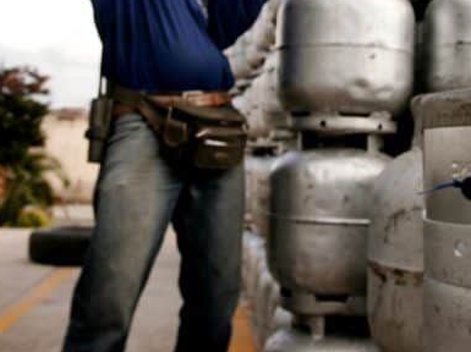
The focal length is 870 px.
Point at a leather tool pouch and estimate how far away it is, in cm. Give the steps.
Position in the image: (198, 133)
Edge pixels: (140, 110), (242, 149)
Span in pixels = sqrt((242 - 140)^2 + (149 - 110)^2) = 109 px
Real span: about 26.6 cm
Distance from the camera = focal length * real span / span in pixels = 870 * 26.6 / 109 = 212.3 cm
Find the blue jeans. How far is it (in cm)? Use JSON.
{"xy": [122, 284], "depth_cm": 199.3}
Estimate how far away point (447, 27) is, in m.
2.368
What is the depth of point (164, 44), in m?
2.160
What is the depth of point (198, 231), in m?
2.203
